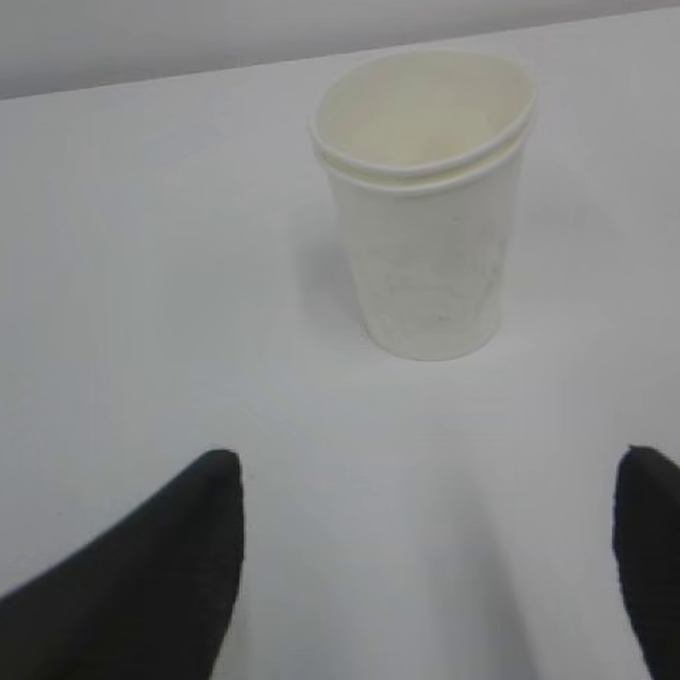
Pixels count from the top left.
- Is my end effector aligned on the paper cup inside 2 cm? (yes/no)
- No.
- What is the projected distance from the fingertips to the paper cup along the approach direction?
- Roughly 9.1 cm ahead of the tips.
